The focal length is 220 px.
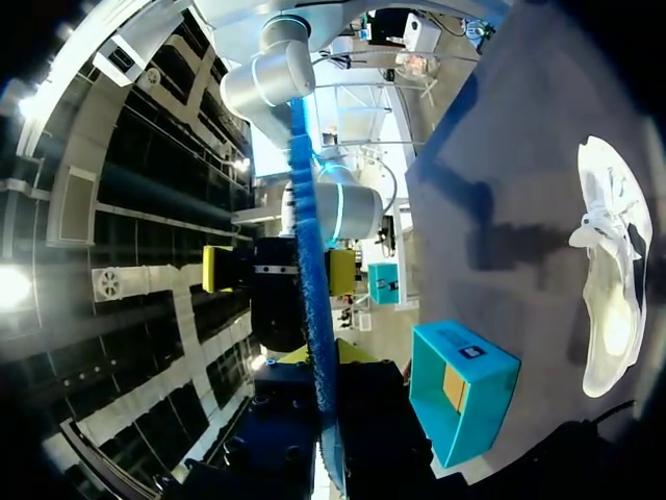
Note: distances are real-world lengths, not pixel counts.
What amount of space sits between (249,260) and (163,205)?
544.9 centimetres

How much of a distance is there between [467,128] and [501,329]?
48.9 cm

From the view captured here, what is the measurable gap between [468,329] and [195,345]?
606.3 cm

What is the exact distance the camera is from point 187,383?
13.132ft

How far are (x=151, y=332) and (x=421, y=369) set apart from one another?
515.2 cm

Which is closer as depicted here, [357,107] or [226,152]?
[357,107]

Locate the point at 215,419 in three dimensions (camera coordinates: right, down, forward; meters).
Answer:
(-3.438, 4.900, 4.541)

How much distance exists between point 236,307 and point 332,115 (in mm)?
6113

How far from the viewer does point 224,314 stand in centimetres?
593.7

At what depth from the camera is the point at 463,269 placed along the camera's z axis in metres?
0.551

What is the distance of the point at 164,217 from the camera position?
3.986 m

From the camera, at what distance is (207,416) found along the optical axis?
4.262m

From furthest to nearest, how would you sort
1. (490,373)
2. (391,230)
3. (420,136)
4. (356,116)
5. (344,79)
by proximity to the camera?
(356,116)
(344,79)
(420,136)
(391,230)
(490,373)

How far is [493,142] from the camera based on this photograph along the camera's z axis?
12.91 inches

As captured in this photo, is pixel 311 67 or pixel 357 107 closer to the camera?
pixel 311 67

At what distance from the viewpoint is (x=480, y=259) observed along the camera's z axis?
0.463 m

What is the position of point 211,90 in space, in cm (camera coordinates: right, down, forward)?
(-372.6, -516.8, 466.5)

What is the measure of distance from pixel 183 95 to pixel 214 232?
422.6 centimetres

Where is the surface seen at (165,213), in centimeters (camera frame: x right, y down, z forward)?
(-385.0, -98.8, 402.1)

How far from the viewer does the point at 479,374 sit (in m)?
0.302

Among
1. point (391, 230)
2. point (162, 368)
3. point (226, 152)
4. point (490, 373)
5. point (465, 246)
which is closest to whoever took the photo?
point (490, 373)

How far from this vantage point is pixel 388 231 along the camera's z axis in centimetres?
156.5
